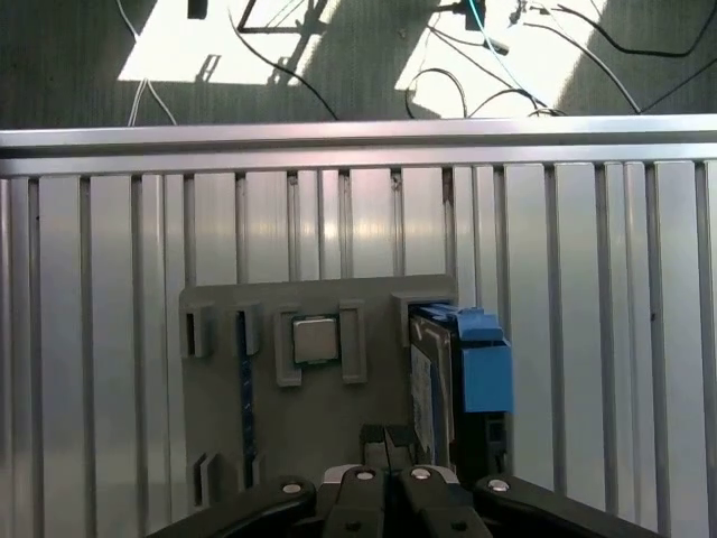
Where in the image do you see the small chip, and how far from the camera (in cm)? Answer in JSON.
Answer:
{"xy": [316, 340], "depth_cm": 32.1}

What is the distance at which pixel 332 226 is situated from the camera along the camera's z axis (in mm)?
342

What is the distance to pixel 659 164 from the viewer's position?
346mm

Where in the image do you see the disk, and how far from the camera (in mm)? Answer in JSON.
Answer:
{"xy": [440, 380], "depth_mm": 201}

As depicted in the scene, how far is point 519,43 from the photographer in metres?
1.204

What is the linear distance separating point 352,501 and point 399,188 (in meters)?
0.280

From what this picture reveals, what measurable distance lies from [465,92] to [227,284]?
1.070 m

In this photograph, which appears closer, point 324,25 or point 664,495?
point 664,495

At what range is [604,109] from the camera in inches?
47.67

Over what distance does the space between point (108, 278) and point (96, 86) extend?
1.117 meters

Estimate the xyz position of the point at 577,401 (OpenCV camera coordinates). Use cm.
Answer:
(17.1, 9.9, 34.1)

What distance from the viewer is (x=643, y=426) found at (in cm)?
34.1

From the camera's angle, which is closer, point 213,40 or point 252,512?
point 252,512

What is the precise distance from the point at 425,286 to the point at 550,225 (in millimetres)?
113

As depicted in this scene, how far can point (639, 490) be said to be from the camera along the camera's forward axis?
0.339 meters

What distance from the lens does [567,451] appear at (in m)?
0.340

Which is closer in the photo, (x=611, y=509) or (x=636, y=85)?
(x=611, y=509)

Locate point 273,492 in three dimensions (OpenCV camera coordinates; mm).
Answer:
(-19, 52, 105)

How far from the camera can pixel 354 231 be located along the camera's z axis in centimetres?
34.2
